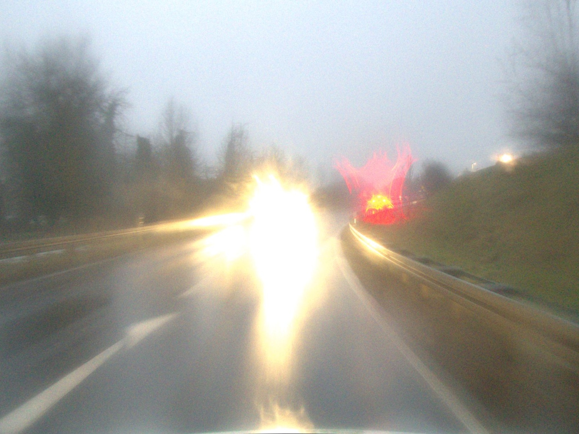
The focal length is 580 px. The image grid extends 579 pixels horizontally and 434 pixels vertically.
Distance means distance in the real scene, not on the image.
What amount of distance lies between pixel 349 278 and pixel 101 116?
14.0 m

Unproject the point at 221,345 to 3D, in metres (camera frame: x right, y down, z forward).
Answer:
(-0.76, 1.38, 6.58)

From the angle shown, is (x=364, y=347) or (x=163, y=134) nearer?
(x=364, y=347)

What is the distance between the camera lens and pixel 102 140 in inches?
935

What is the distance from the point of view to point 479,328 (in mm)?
8190

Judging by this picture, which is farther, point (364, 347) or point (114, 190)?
point (114, 190)

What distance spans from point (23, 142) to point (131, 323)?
120 feet

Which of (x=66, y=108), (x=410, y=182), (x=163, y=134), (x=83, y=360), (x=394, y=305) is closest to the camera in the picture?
(x=83, y=360)

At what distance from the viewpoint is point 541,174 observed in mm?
19892

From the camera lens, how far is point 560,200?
15967 millimetres

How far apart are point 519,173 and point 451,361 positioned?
18.7m

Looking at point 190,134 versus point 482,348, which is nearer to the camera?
point 482,348

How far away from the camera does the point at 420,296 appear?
36.6ft

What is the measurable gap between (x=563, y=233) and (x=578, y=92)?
1362 centimetres

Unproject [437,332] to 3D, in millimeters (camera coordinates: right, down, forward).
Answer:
(1977, 1466, 7818)

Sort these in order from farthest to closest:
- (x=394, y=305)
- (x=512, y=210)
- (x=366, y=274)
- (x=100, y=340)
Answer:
(x=512, y=210) > (x=366, y=274) > (x=394, y=305) > (x=100, y=340)

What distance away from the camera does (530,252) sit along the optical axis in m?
14.1

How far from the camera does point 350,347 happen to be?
6.72 metres

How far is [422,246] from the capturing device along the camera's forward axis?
926 inches

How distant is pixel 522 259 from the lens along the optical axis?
14151mm

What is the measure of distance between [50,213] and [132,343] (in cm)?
4350

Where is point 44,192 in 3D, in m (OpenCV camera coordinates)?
(-17.09, -1.64, 40.77)

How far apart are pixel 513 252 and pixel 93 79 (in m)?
17.1
